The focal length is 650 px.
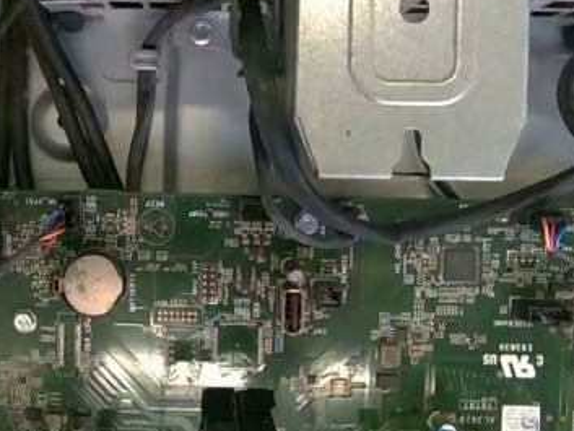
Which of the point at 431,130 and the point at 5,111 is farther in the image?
the point at 5,111

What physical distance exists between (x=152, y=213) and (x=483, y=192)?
11.7cm

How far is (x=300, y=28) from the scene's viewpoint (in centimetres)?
13.3

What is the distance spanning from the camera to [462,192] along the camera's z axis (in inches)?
9.37

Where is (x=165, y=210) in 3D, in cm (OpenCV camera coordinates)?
(-4.1, -0.2, 21.4)

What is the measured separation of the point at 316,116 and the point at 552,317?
0.136 meters

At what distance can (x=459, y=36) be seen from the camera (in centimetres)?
13.7

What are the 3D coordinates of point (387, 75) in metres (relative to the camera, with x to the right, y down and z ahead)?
(0.021, -0.029, 0.136)

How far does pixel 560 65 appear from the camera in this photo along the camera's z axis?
0.241 m

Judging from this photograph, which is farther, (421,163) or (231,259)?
(231,259)

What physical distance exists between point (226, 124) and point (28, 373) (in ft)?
0.359

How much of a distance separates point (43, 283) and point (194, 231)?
54mm

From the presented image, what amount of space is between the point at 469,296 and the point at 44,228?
0.475 feet

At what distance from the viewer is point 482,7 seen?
5.41 inches

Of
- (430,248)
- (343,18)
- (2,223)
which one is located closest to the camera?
(343,18)

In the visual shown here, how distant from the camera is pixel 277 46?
0.147m

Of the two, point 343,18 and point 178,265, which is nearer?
point 343,18

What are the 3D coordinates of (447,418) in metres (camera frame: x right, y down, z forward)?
(0.053, 0.068, 0.233)

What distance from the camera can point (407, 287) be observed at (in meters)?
0.227

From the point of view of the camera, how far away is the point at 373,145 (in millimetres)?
137

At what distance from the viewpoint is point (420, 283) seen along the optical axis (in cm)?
22.8

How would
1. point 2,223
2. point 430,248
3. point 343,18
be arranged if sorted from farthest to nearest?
1. point 430,248
2. point 2,223
3. point 343,18

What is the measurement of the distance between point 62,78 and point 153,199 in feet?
0.172
